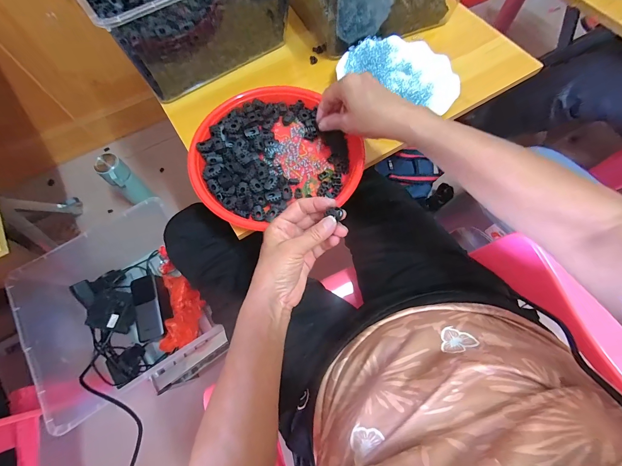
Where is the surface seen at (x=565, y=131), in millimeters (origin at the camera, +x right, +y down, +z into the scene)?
(898, -359, 1053)

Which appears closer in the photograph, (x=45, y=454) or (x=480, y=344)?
(x=480, y=344)

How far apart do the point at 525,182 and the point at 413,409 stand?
23.4 centimetres

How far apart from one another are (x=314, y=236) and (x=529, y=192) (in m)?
0.209

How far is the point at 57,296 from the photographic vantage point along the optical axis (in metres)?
0.563

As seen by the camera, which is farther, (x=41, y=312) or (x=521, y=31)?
(x=521, y=31)

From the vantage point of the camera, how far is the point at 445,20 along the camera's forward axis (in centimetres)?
54.6

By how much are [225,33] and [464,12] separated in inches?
17.28

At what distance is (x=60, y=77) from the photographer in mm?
814

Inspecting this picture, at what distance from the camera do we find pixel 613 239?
0.253 meters

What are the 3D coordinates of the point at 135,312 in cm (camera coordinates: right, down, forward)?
(-36.3, 16.5, 58.9)

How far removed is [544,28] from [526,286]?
1404mm

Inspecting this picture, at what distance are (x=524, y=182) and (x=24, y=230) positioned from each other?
93.3cm

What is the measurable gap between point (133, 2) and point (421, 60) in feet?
1.479

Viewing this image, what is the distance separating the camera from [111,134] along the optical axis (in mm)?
998

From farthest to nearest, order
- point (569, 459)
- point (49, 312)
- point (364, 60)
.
point (49, 312)
point (364, 60)
point (569, 459)

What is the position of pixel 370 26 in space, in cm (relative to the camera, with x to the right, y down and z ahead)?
(9.9, -35.0, 49.3)

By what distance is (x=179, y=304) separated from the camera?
58.1 centimetres

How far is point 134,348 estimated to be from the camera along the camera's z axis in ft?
1.807

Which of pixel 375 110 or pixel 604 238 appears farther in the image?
pixel 375 110

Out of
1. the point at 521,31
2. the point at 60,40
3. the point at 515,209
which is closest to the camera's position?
the point at 515,209

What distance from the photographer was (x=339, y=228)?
308 mm

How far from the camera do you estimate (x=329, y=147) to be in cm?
43.3
